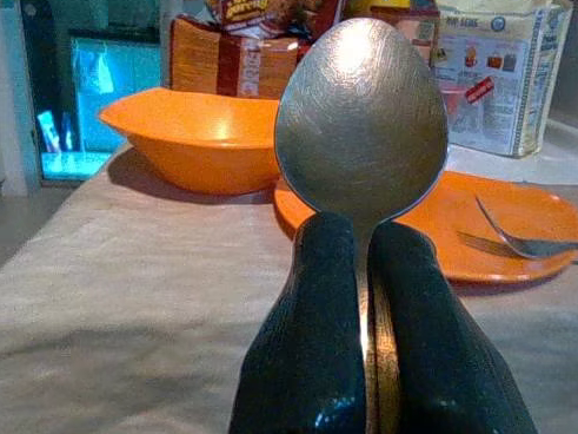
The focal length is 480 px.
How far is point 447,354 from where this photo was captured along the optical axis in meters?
0.061

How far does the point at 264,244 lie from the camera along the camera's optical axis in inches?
12.29

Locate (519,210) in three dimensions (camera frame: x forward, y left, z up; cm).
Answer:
(37.0, -18.3, 0.5)

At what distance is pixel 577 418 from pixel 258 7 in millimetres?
536

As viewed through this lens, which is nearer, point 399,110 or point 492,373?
point 492,373

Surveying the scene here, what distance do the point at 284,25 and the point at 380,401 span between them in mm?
601

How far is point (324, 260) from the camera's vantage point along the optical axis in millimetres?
81

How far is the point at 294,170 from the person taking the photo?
4.83 inches

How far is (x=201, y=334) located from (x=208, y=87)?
0.450 m

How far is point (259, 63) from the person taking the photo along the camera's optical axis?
61.0 cm

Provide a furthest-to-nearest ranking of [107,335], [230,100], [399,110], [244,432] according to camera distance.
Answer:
1. [230,100]
2. [107,335]
3. [399,110]
4. [244,432]

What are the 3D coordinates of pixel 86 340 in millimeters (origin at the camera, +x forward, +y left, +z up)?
(234, 95, -58)

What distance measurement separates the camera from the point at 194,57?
612 millimetres

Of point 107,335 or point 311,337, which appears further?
point 107,335

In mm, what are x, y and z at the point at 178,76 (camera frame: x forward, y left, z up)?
(624, 141, 181)

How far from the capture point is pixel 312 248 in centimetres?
8.6

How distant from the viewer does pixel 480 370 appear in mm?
60

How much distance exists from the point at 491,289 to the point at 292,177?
0.638ft

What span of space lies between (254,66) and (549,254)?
435 millimetres

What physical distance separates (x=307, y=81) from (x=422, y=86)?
3.0 centimetres

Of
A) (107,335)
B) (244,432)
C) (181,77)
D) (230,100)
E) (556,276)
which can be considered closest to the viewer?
(244,432)

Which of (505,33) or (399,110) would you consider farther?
(505,33)

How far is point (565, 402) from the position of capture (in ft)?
0.945
